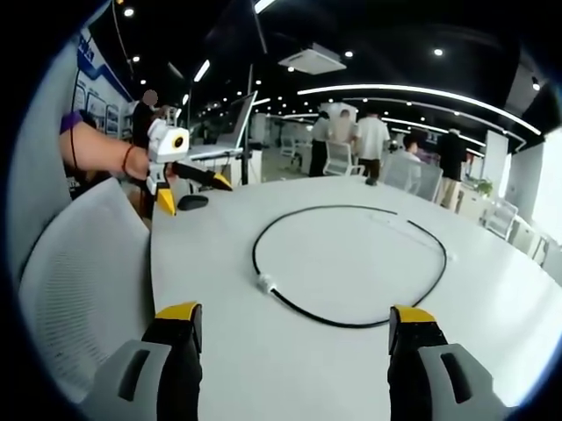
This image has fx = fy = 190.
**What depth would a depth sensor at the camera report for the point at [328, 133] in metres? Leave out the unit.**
2.97

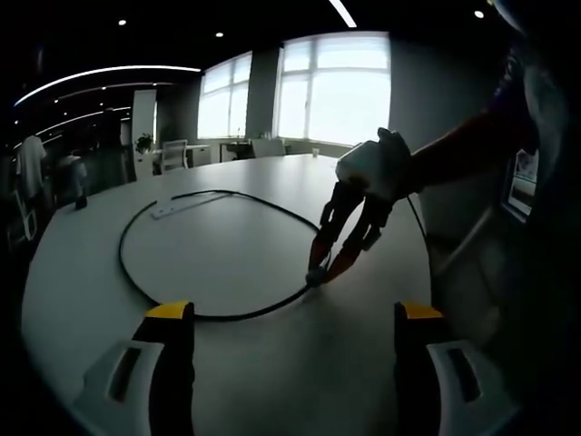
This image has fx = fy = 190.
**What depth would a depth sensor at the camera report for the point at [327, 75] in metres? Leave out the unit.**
2.17

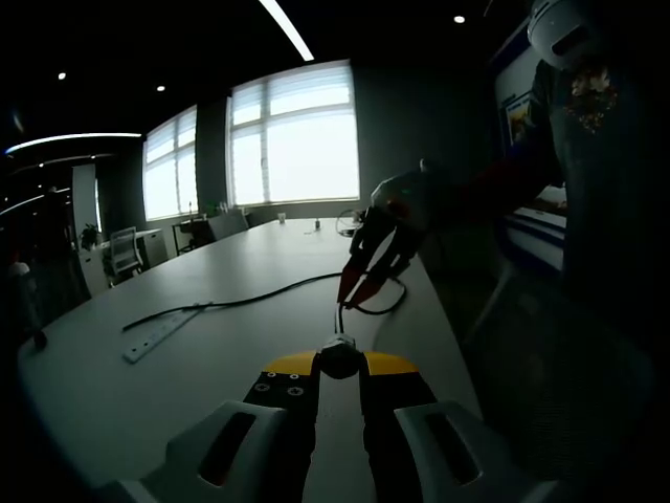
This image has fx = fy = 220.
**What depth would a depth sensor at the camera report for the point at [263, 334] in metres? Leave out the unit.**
0.39

